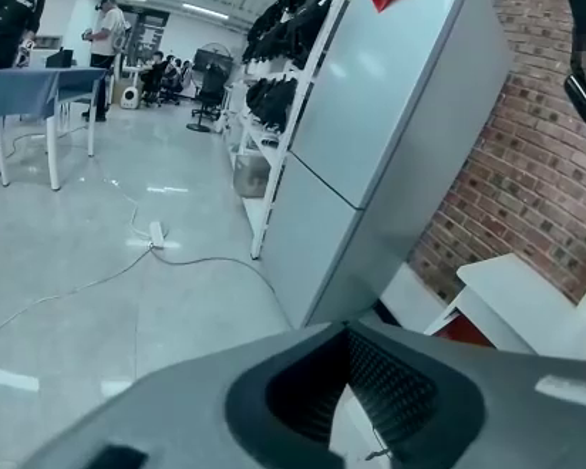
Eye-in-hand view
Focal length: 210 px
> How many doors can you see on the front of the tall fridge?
Two doors
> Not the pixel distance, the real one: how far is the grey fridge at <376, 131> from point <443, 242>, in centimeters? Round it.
That's roughly 71 centimetres.
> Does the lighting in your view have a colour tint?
Yes, the image has a cool, bluish-green tint.
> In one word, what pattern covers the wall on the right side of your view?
Brick
